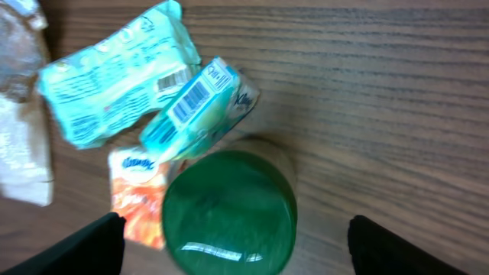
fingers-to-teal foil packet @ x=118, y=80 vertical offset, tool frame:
3.2 centimeters up
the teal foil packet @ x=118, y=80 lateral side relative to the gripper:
left
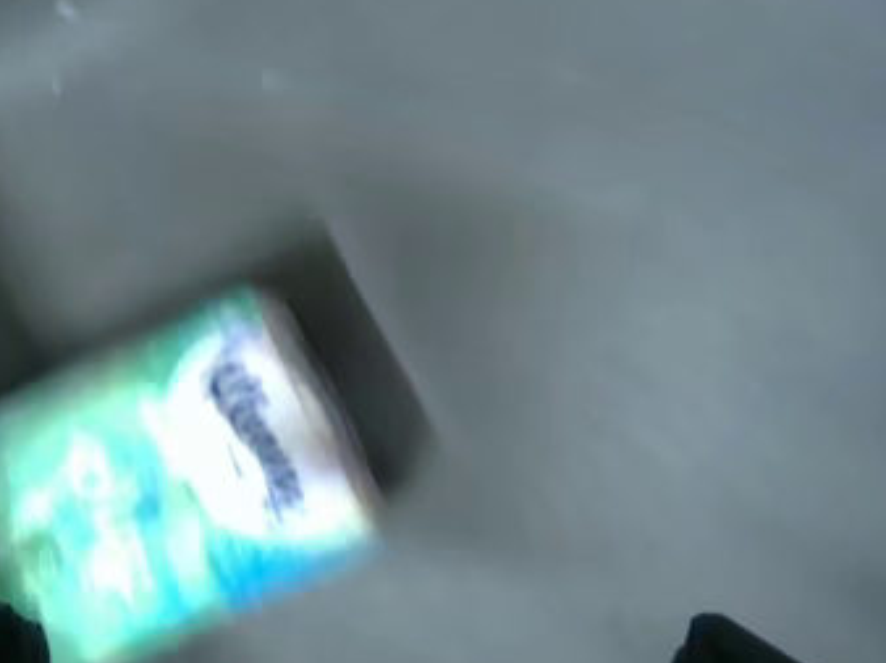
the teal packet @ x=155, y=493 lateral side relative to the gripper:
left
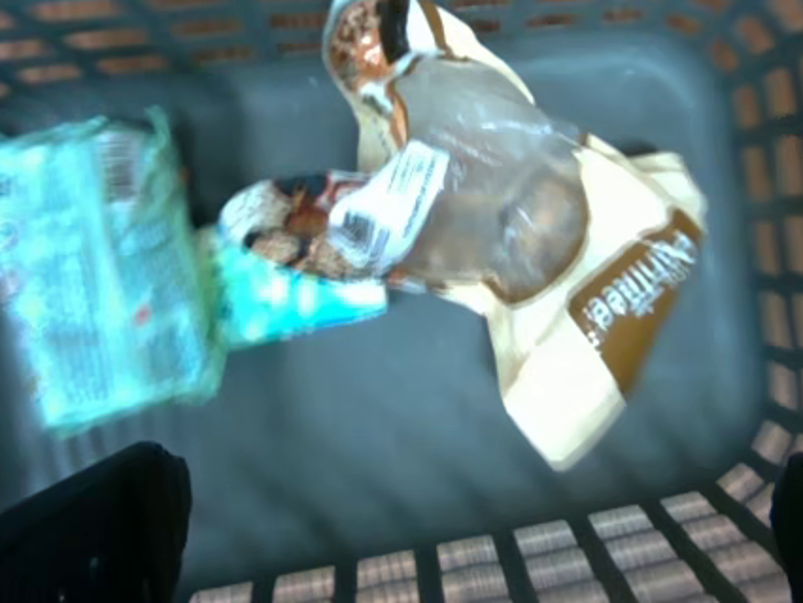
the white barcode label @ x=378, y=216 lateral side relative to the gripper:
left
